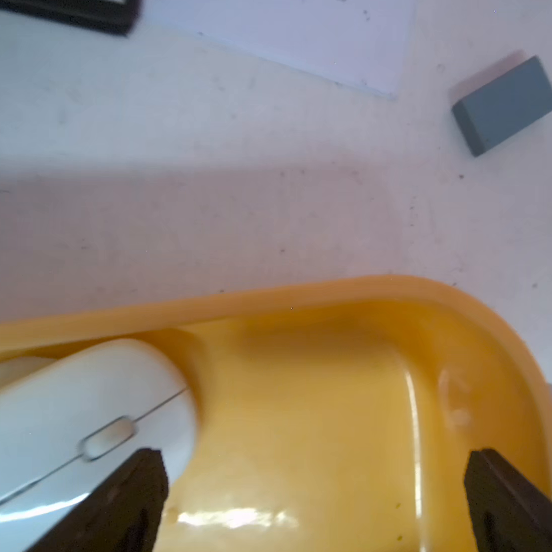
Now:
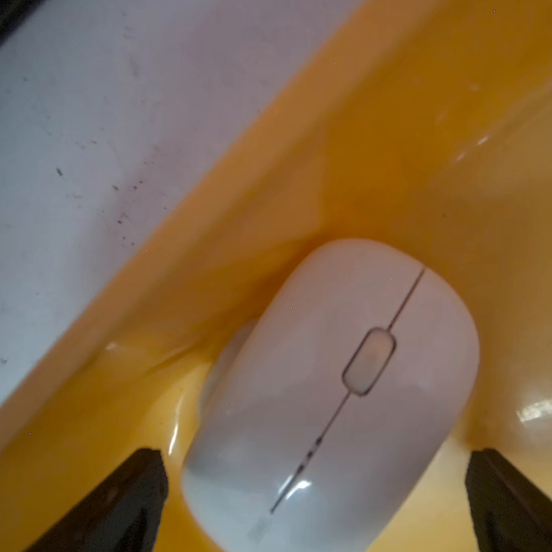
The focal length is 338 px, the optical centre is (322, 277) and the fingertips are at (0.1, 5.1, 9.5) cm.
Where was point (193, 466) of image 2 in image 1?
out of view
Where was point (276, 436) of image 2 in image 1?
out of view
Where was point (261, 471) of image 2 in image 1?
out of view
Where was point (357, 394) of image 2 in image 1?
[85, 459]
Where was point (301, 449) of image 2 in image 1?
[11, 487]
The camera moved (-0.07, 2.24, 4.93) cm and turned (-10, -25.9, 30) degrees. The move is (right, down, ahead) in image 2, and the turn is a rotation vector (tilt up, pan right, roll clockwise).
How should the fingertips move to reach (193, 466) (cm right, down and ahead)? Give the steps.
Match in image 1: out of view, so can't triangulate
Depth ≈ 8.8 cm
Right of the camera ≈ -3.3 cm
Down from the camera ≈ 4.6 cm
From the fingertips = (right, down, depth) - fingertips = (-3.3, 4.6, 8.8) - (0.1, 5.1, 9.5) = (-3.4, -0.5, -0.7) cm
Between the fingers? maybe
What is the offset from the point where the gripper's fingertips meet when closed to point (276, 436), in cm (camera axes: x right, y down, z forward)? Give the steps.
Match in image 1: out of view, so can't triangulate
Depth ≈ 8.3 cm
Right of the camera ≈ -1.1 cm
Down from the camera ≈ 3.6 cm
From the fingertips = (right, down, depth) - fingertips = (-1.1, 3.6, 8.3) - (0.1, 5.1, 9.5) = (-1.2, -1.5, -1.2) cm
Between the fingers? no
